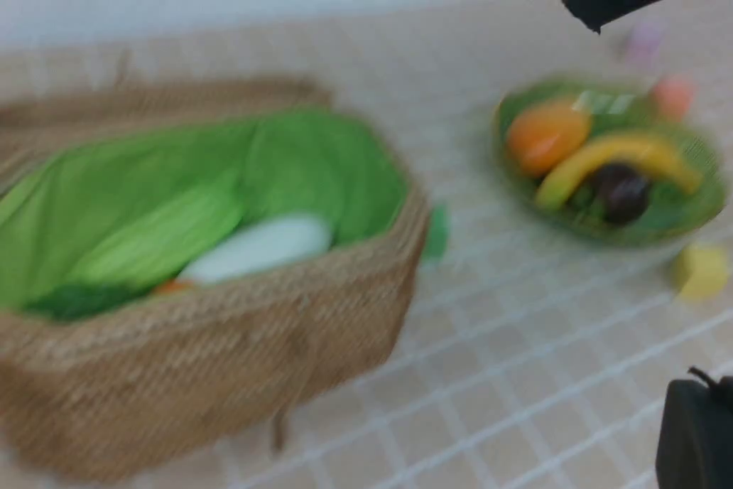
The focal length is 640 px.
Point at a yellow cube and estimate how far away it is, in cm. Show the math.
Pixel: (702, 261)
Edges: (701, 244), (701, 300)
Size in the image = 300 - 244 = 56 px
True size ~ 5.1 cm
Depth = focal length * true size / size in the image = 640 * 5.1 / 56 = 58.3 cm
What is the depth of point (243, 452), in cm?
42.6
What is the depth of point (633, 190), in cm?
59.2
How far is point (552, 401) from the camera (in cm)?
50.2
